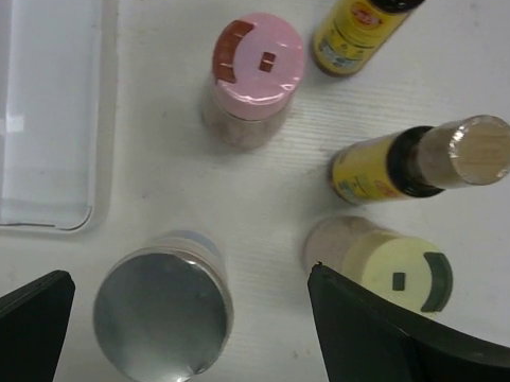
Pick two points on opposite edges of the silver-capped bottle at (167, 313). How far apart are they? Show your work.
Actual size ≈ 5.6 cm
Edge pixels: (136, 251), (197, 374)
Size in the image = √((197 − 136)² + (374 − 251)²) = 137 px
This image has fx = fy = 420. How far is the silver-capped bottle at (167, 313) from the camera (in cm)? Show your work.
Depth = focal length × actual size / size in the image = 420 × 5.6 / 137 = 17.2 cm
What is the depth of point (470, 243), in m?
0.313
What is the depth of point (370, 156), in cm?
23.6
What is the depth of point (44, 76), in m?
0.311
